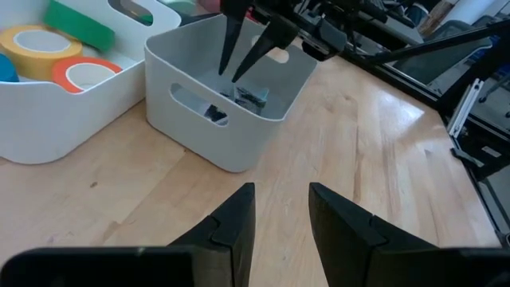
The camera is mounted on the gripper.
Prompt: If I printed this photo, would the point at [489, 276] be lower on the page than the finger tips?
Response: Yes.

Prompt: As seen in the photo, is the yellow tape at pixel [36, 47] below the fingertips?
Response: No.

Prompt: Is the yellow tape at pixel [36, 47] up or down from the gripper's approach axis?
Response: Up.

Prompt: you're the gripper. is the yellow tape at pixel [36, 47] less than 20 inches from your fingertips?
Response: Yes.

